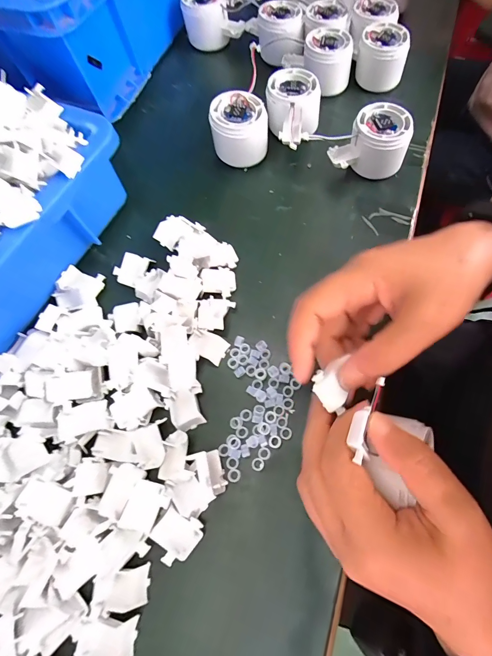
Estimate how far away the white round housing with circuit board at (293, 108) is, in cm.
36.8
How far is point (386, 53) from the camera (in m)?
0.382
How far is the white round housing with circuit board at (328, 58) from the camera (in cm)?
40.7
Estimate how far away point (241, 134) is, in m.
0.327
